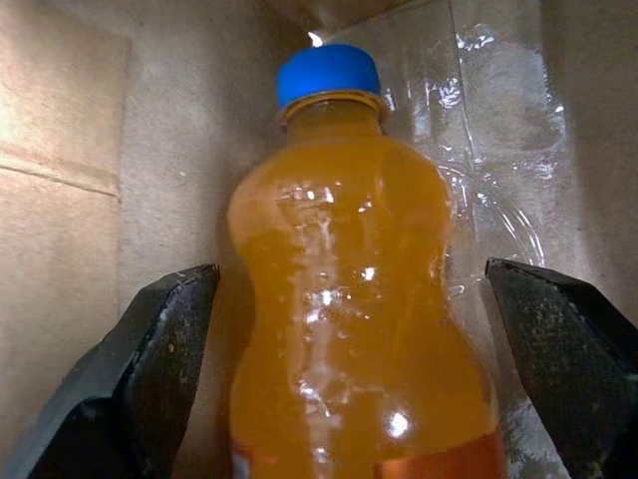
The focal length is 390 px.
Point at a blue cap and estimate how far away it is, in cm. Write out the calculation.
Location: (328, 72)
Endpoints: (276, 83), (375, 66)
Size in pixels = √((375 - 276)² + (83 - 66)²) = 100 px
Physical size ≈ 2.4 cm
Depth = focal length × physical size / size in pixels = 390 × 2.4 / 100 = 9.4 cm
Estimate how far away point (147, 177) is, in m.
0.10
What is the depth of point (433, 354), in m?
0.08
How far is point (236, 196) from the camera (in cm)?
9.7
